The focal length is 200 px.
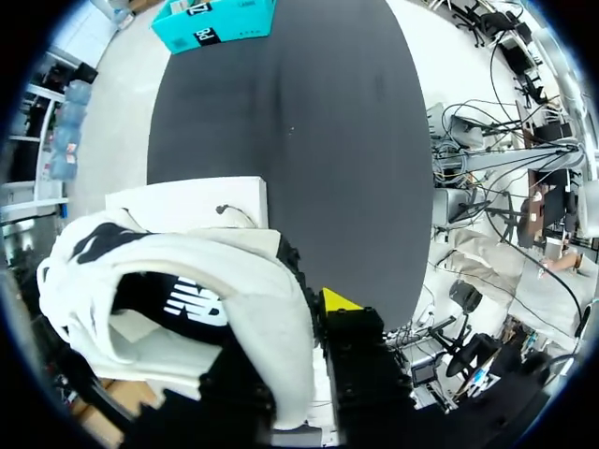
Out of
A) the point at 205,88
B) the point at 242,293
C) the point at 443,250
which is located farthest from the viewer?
the point at 443,250

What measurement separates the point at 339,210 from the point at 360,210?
1.90 inches

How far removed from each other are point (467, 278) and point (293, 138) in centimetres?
155.9

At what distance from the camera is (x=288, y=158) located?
1.258ft

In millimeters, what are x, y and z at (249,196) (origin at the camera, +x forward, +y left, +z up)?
(246, 73, 27)

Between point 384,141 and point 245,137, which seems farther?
point 384,141

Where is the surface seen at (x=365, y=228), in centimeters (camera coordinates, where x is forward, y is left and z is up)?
(41.7, -12.9, -2.3)

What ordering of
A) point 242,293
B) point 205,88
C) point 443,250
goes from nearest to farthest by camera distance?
point 242,293
point 205,88
point 443,250

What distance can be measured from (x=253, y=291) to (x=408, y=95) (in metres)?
0.551

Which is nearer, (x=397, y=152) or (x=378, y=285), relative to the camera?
(x=397, y=152)

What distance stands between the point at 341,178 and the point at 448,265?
146.3 cm

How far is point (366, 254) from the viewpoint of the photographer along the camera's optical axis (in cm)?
42.5

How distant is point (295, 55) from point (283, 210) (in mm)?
378

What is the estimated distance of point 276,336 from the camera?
0.216 feet

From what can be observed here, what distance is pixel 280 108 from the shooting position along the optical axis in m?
0.368

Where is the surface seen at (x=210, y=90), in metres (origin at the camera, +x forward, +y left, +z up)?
(0.345, 0.222, 0.296)

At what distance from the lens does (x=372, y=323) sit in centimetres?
7.7

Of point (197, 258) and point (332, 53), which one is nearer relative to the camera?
point (197, 258)

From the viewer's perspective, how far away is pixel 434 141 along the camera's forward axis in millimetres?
1009

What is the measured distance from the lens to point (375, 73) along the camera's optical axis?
37.5 cm

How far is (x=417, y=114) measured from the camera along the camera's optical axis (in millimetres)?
398

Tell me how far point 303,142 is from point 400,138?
22.9cm

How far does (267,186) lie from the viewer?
38.6 centimetres
